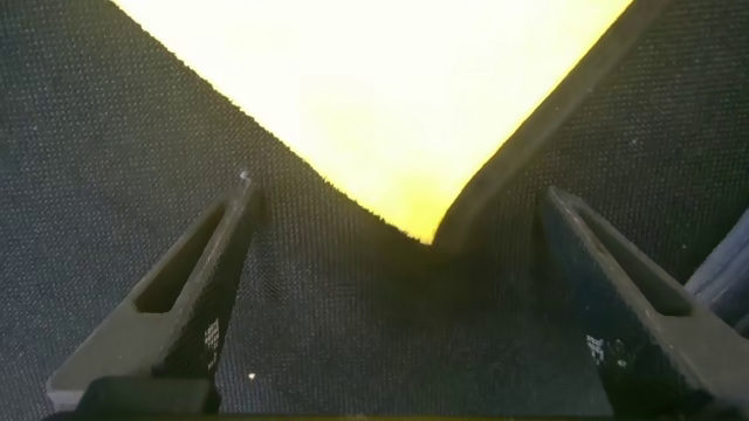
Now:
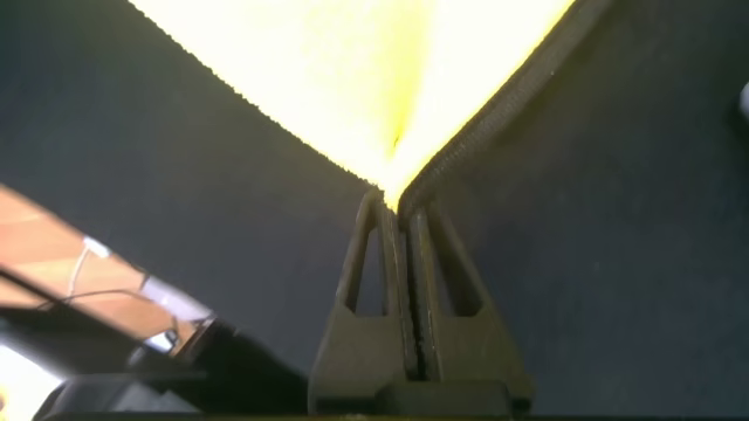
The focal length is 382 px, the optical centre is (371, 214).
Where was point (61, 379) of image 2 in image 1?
out of view
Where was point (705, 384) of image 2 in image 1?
out of view
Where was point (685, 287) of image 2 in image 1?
out of view
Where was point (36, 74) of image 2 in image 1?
out of view
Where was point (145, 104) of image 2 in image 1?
out of view
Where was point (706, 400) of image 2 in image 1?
out of view
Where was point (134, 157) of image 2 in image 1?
out of view
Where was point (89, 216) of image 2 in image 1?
out of view
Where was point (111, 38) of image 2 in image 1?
out of view
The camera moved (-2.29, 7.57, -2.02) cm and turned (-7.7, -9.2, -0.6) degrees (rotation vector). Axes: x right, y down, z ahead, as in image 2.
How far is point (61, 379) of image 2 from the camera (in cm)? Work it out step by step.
Same point in image 1: out of view, so can't triangulate
Depth: about 22.2 cm
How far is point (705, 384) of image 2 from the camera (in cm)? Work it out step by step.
Same point in image 1: out of view, so can't triangulate
Depth: about 18.7 cm
